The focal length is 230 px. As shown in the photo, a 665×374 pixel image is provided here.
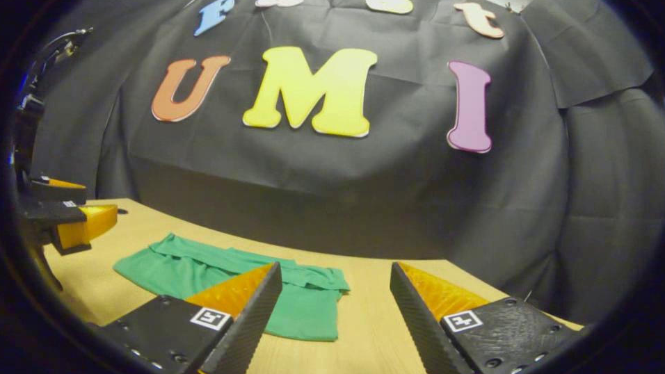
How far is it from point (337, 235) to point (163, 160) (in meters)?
0.590

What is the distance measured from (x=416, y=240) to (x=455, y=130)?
0.355m

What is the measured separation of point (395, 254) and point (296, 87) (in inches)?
23.48

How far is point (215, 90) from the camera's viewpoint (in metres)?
0.569

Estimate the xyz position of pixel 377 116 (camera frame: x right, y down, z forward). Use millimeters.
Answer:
(114, -203, 532)

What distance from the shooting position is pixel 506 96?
486 mm

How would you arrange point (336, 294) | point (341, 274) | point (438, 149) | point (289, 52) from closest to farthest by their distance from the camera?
1. point (336, 294)
2. point (341, 274)
3. point (438, 149)
4. point (289, 52)

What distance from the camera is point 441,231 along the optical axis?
56.1 cm

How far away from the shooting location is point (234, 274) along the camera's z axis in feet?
1.171

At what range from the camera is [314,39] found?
0.559m

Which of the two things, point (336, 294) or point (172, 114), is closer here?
point (336, 294)

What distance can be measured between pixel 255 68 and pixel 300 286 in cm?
67.7

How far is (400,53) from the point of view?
54.0 centimetres

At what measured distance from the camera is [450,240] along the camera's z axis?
567 mm

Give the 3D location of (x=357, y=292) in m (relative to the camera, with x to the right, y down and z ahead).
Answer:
(0.047, 0.234, 0.387)

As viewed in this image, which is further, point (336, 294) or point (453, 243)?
point (453, 243)

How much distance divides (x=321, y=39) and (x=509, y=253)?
3.140 ft

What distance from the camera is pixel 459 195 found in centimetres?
53.3

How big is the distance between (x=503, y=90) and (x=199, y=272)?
0.957m

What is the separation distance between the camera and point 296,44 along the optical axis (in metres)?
0.564

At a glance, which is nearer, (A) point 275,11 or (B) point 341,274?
(B) point 341,274

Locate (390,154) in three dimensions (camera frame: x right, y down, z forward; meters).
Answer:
(0.142, -0.089, 0.525)

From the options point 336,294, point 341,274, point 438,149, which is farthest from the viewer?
point 438,149
